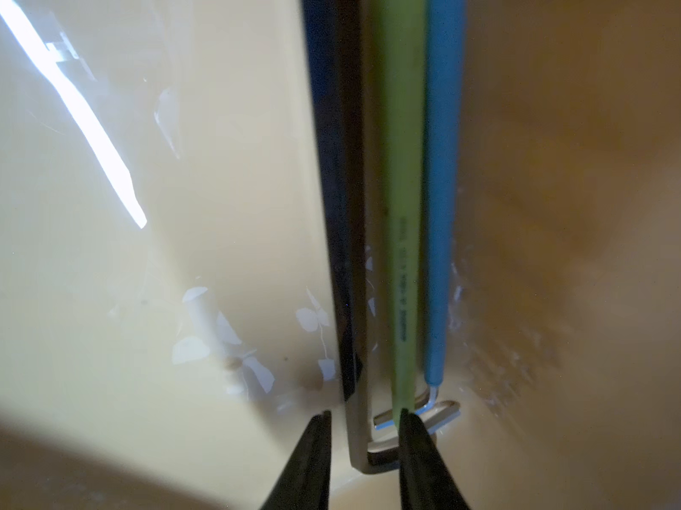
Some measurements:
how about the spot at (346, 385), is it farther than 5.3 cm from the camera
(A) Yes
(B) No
(A) Yes
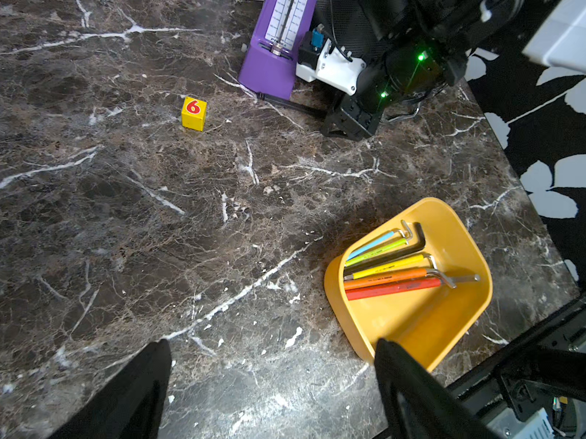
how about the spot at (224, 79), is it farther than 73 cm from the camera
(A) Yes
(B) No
(B) No
